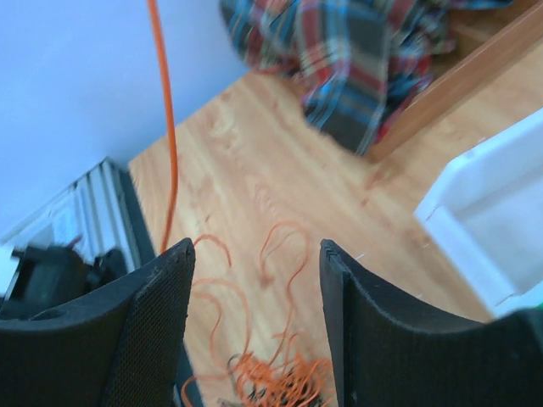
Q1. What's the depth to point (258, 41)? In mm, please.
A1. About 449 mm.

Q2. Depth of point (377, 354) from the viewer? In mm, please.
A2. About 69 mm.

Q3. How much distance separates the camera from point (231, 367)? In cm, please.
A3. About 37.7 cm.

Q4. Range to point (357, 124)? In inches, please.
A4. About 14.1 in.

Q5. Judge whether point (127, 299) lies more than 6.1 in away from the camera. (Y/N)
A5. N.

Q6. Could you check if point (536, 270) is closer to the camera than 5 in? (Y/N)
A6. N.

